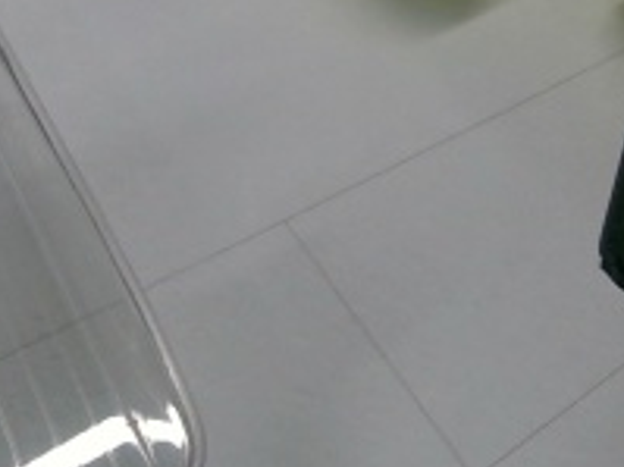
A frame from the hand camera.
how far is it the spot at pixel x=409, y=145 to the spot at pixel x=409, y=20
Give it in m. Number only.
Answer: 0.068
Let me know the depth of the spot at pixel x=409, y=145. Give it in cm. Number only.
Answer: 24.4
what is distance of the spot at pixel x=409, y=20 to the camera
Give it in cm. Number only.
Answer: 28.0
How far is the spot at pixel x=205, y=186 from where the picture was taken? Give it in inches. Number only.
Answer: 8.7
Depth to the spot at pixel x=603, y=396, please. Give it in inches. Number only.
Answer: 8.2
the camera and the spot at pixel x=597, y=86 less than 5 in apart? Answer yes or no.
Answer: No
